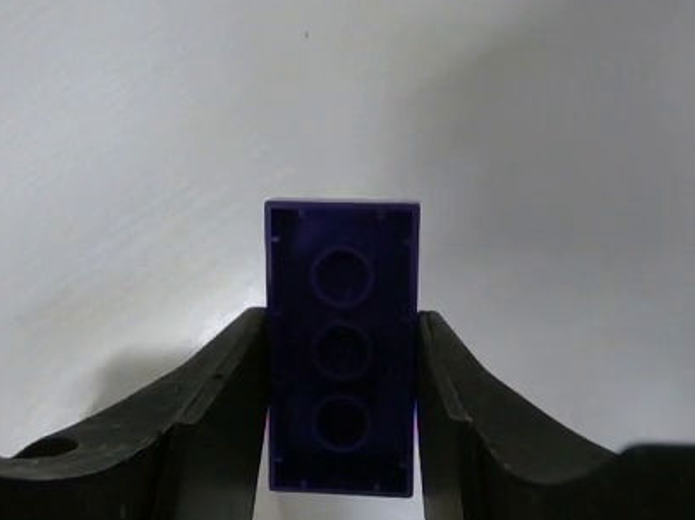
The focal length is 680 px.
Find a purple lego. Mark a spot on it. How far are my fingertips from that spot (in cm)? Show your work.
Where the fingertips would meet: at (342, 325), depth ≈ 14.9 cm
Purple lego: at (340, 256), depth ≈ 13.2 cm
Ahead = object depth - fingertip depth = 13.2 - 14.9 = -1.7 cm
Right of the fingertips ≈ 0.0 cm
Down from the fingertips ≈ -1.6 cm
Straight-line distance = √(ahead² + right² + down²) = √((-1.7)² + 0.0² + (-1.6)²) = 2.3 cm
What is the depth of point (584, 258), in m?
0.221
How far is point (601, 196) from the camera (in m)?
0.218
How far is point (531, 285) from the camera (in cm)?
22.4
